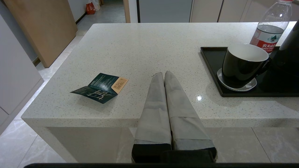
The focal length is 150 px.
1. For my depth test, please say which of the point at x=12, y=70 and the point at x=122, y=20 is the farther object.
The point at x=122, y=20 lies farther out.
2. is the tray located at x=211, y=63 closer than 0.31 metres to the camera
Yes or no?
No
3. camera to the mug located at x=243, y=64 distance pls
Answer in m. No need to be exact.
I'd say 0.4 metres.
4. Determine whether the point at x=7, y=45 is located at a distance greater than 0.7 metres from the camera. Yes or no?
Yes
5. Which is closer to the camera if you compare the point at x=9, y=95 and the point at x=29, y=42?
Should be the point at x=9, y=95.
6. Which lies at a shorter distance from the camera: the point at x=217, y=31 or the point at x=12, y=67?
The point at x=217, y=31 is nearer the lens.
